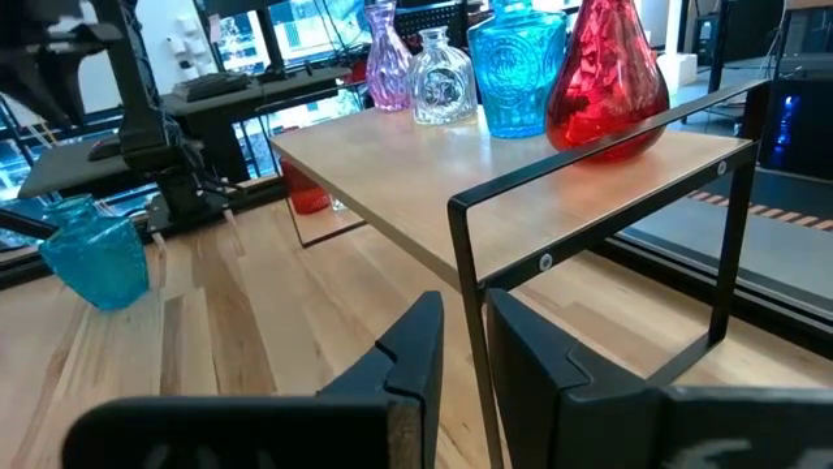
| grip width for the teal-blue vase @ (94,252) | 3.6 in. |
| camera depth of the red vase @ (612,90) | 8.9 in. |
